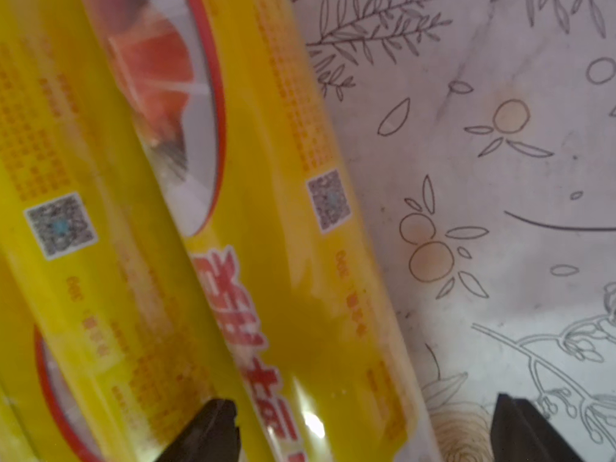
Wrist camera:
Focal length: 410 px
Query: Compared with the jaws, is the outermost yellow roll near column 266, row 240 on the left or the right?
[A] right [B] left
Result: B
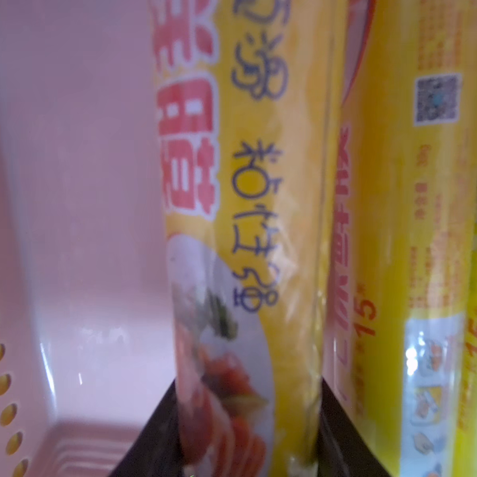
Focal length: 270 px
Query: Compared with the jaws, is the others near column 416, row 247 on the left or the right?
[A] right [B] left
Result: A
